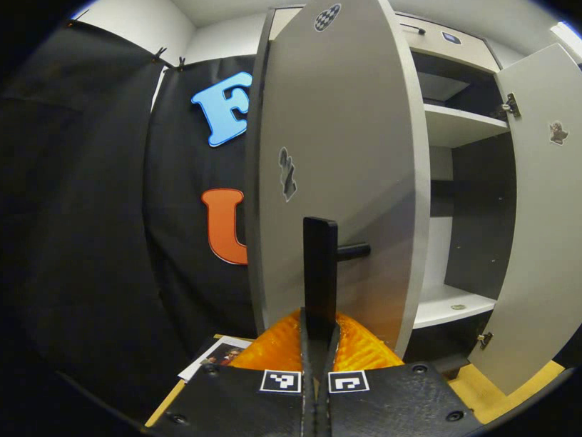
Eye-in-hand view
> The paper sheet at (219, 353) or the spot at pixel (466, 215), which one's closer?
The spot at pixel (466, 215).
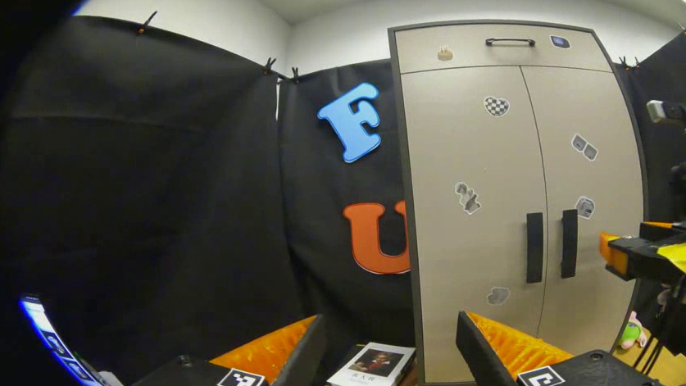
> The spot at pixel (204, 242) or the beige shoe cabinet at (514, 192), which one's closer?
The beige shoe cabinet at (514, 192).
